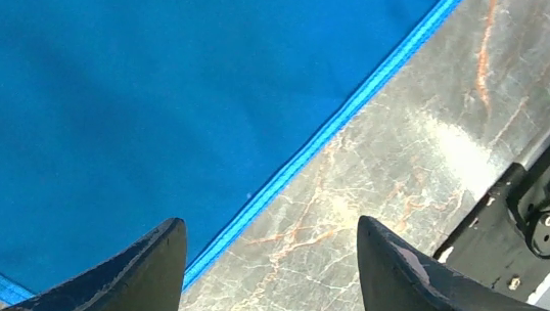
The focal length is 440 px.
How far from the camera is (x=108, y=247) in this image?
198mm

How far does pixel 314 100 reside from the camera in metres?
0.225

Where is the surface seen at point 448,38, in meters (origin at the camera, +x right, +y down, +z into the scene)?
(0.099, -0.067, 0.254)

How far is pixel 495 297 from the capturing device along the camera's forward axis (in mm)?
81

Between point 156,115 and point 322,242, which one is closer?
point 156,115

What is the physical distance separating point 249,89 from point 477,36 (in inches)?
5.84

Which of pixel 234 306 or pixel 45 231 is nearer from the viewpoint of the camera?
pixel 45 231

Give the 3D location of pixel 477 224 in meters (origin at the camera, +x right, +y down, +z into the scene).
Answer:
(0.143, 0.049, 0.308)

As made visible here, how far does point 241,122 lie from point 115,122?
0.057m

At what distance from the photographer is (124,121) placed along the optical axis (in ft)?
0.614

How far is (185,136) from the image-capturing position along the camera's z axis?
200 mm

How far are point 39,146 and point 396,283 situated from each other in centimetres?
14.8

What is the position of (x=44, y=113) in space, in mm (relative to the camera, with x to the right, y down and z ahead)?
(-91, -17, 174)

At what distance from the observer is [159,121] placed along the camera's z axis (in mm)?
194

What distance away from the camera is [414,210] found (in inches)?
10.99

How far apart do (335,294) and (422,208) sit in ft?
0.255

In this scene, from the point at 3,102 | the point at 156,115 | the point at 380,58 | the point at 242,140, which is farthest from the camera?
the point at 380,58

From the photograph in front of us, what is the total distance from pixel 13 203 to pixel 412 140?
208 mm

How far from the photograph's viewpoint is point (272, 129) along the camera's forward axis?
218 millimetres

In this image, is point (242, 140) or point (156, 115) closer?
point (156, 115)

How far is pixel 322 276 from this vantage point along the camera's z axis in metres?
0.261

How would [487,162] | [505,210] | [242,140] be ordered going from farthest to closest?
[505,210], [487,162], [242,140]

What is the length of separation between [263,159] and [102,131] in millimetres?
76
